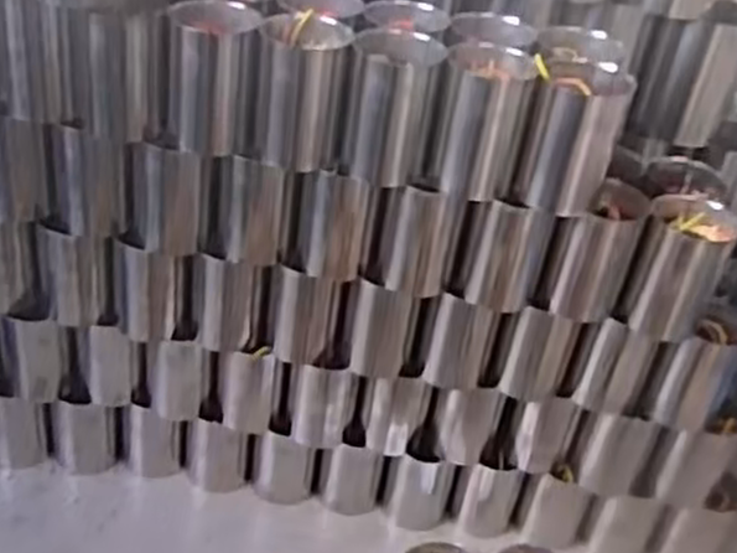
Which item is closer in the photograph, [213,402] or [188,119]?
[188,119]

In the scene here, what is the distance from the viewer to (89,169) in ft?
3.27

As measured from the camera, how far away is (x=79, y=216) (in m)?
1.03

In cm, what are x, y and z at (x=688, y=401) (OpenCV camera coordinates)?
(36.9, 14.5, 109.5)

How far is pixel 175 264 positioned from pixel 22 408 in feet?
1.03

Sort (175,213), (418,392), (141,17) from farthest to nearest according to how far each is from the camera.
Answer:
1. (418,392)
2. (175,213)
3. (141,17)

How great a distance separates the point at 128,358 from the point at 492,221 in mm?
480

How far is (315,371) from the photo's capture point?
3.678 ft

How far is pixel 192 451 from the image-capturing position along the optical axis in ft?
4.01

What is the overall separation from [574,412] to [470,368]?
0.15 m

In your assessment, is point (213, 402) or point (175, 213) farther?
point (213, 402)

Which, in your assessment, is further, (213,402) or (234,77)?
(213,402)

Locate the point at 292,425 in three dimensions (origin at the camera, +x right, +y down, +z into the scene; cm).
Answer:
(-9.5, 18.7, 116.6)

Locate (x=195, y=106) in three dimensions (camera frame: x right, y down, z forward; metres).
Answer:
(-0.174, -0.169, 0.938)

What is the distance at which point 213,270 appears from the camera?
3.434 feet

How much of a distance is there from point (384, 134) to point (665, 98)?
457mm

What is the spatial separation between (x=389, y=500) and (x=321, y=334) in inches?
11.10

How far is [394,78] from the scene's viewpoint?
2.954 feet

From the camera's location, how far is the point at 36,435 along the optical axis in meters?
1.20

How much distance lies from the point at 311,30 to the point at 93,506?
661 mm

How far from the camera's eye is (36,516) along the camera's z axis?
1.16 m

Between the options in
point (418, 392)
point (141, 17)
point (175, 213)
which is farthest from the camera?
point (418, 392)

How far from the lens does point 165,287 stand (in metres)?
1.06
